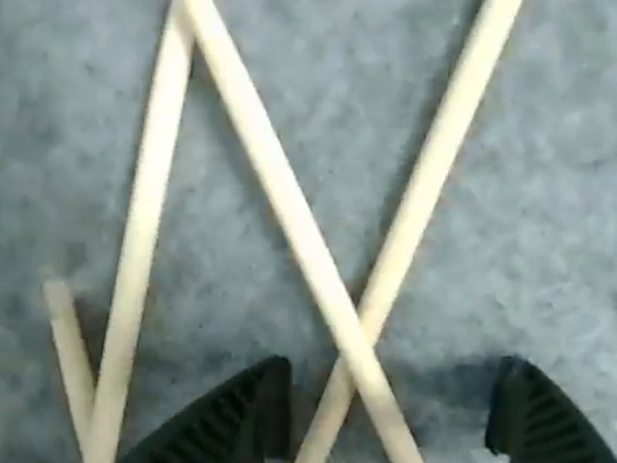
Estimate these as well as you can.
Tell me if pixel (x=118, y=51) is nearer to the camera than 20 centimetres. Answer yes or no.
yes

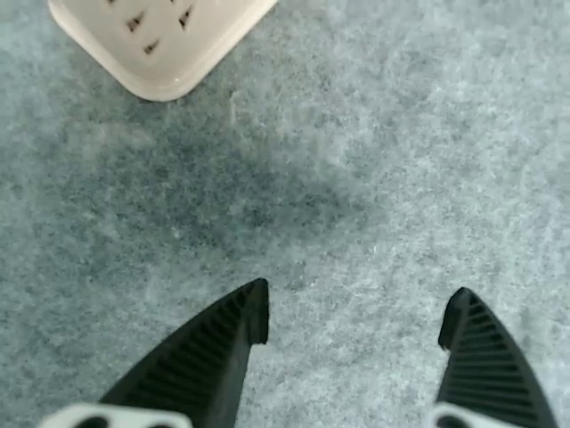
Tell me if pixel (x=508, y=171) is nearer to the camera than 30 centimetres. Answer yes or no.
yes

